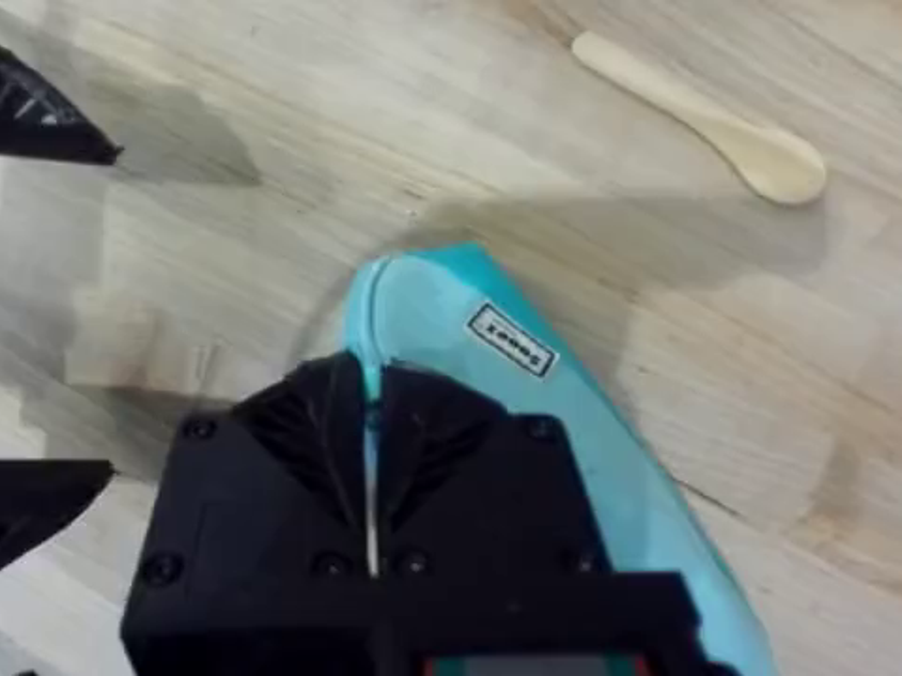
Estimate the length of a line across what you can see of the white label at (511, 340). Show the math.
Physical size ≈ 3.1 cm
Opposite edges: (476, 315), (549, 368)
Size in pixels = sqrt((549 - 476)^2 + (368 - 315)^2) = 90 px
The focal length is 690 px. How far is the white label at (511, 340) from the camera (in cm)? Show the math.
Depth = focal length * physical size / size in pixels = 690 * 3.1 / 90 = 23.8 cm
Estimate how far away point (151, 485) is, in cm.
32.4
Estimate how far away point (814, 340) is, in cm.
27.3
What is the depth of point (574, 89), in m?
0.283
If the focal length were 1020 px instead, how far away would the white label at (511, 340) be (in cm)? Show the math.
Depth = focal length * physical size / size in pixels = 1020 * 3.1 / 90 = 35.1 cm
